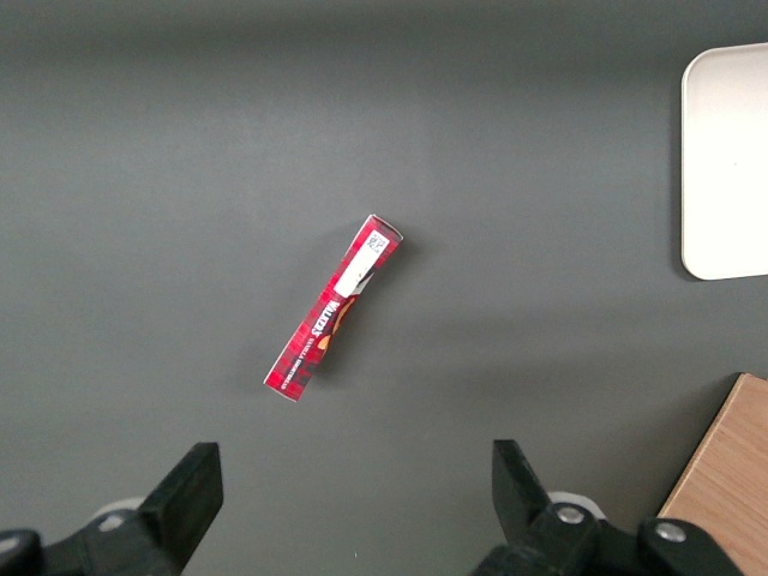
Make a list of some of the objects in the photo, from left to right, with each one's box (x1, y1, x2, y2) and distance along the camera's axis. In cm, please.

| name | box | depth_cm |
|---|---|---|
| red plaid box | [264, 215, 403, 401] | 48.0 |
| brown wooden board | [659, 374, 768, 576] | 55.1 |
| white plastic tray | [682, 43, 768, 280] | 52.6 |

